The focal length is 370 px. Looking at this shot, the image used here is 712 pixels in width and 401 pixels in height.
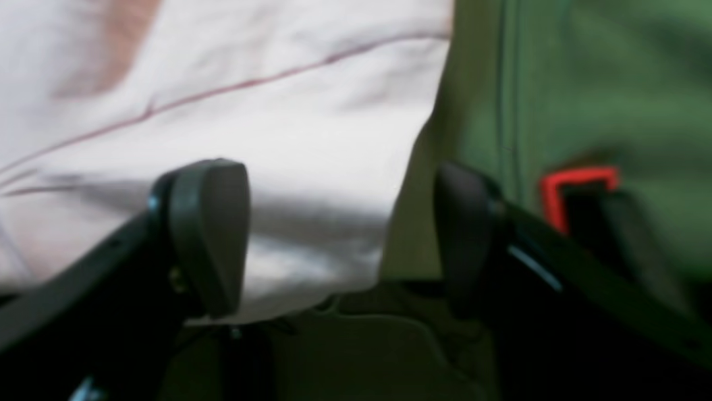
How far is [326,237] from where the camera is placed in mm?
157

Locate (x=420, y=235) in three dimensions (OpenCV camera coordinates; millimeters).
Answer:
(28, 16, 162)

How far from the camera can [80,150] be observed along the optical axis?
15.9cm

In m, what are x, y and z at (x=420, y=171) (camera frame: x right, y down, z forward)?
(0.028, -0.013, 0.165)

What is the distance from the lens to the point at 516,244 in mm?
75

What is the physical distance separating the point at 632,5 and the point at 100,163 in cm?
24.8

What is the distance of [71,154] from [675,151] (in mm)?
267

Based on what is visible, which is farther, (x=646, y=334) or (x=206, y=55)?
(x=206, y=55)

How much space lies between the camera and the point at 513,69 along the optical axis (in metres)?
0.172

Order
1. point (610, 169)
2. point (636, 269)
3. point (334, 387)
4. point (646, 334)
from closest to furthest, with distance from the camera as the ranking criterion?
point (646, 334), point (636, 269), point (610, 169), point (334, 387)

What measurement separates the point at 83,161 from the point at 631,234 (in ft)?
0.722

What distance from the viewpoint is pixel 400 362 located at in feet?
2.811

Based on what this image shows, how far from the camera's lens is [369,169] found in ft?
0.520

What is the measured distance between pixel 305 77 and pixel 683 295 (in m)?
0.163

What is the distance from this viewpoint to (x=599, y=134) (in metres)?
0.169

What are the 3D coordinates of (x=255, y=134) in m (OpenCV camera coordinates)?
(-0.044, -0.029, 0.163)

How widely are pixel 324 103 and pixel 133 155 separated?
0.284 ft

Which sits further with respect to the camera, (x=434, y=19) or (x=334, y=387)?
(x=334, y=387)

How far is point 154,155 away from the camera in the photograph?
0.521ft

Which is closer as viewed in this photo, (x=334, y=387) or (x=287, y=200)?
(x=287, y=200)

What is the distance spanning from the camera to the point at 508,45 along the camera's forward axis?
0.173 m

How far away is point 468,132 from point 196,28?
13.1cm

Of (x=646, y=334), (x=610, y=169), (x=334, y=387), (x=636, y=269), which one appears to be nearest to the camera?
(x=646, y=334)
